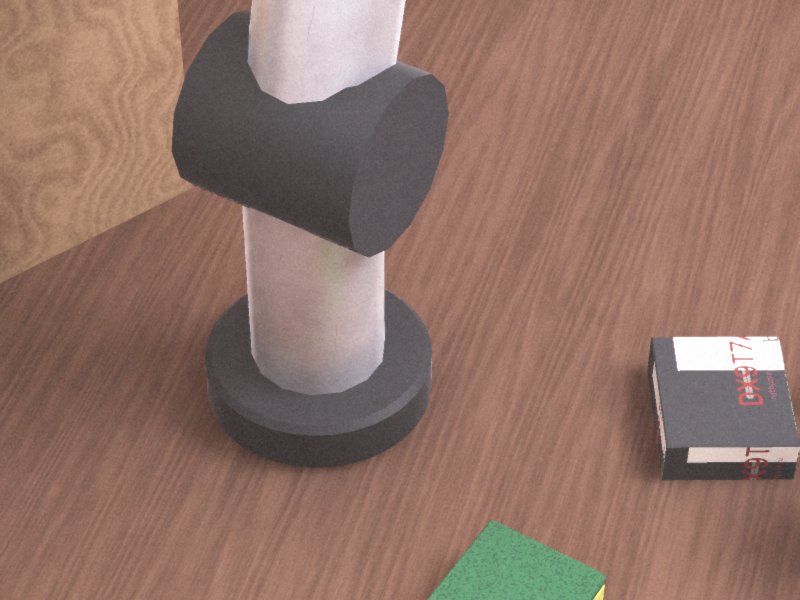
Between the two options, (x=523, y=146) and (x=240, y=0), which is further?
(x=240, y=0)

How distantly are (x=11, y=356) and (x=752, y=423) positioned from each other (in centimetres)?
44.2

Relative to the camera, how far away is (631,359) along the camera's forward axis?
1.27 m

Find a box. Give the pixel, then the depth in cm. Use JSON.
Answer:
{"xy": [722, 409], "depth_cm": 119.8}

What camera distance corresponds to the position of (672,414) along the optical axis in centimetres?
119.5

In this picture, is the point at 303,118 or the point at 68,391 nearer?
the point at 303,118

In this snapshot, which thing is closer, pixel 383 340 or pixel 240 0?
pixel 383 340

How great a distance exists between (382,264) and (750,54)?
437 millimetres

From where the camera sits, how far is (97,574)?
114.7 centimetres

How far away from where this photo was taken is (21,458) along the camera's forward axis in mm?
1208

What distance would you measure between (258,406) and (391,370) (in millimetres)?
80

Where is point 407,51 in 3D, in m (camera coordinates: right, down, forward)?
(0.005, -0.176, 1.487)

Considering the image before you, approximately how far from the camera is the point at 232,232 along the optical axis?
1348 mm

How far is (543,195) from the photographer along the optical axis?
4.512 ft

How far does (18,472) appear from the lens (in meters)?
1.20

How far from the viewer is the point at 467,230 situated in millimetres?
1350

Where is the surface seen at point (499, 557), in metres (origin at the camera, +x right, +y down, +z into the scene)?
(0.053, 0.136, 1.114)

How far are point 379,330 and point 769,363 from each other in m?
0.23
